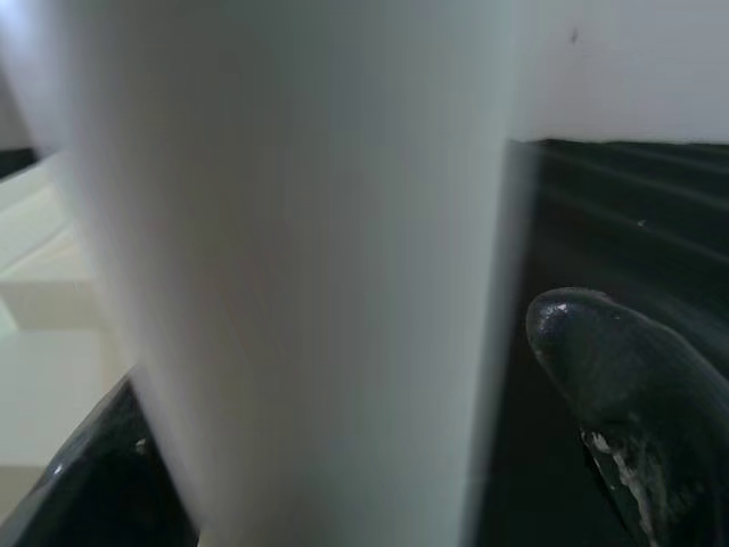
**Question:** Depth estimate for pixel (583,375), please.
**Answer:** 7.5 centimeters

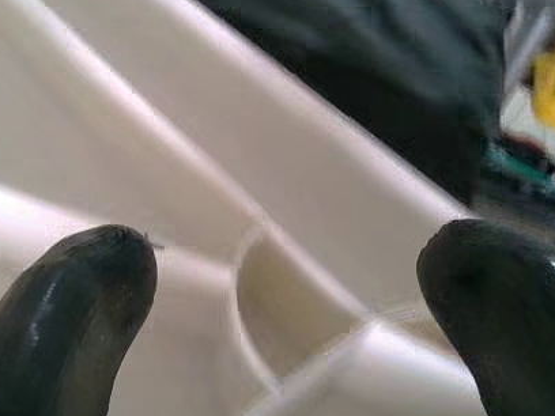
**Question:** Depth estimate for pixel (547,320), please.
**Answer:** 6.8 centimeters

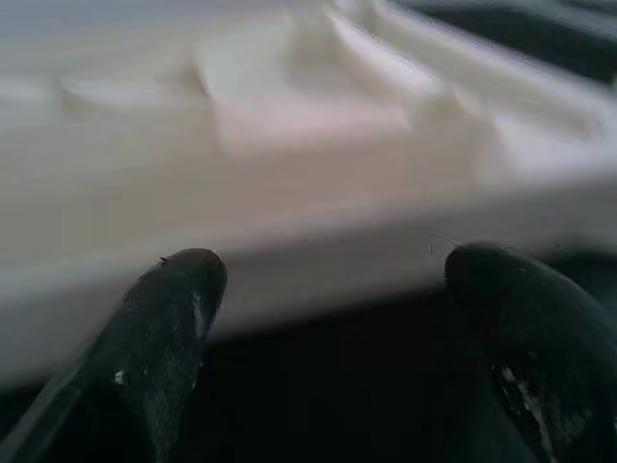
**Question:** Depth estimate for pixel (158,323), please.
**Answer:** 6.6 centimeters

